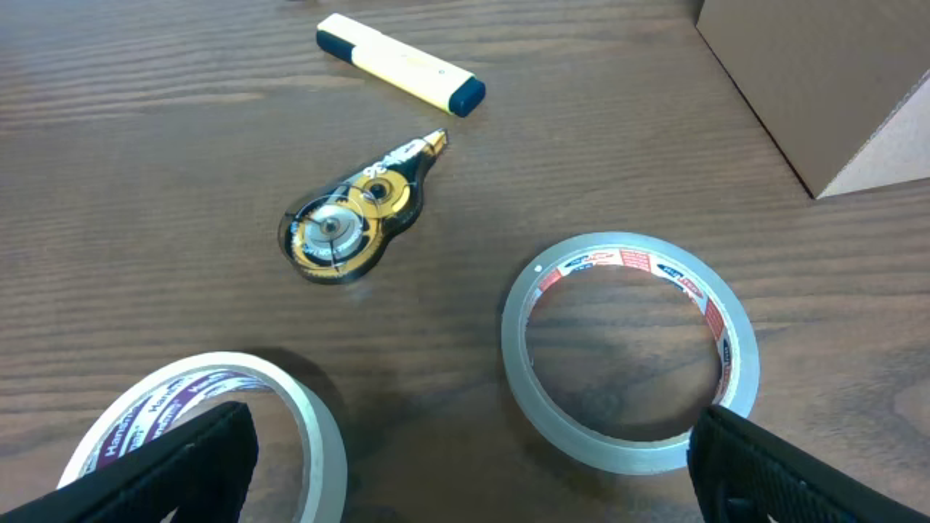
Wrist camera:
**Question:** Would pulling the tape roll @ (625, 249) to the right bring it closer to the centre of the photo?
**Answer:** no

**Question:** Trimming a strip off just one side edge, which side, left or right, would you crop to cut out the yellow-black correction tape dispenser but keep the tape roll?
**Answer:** left

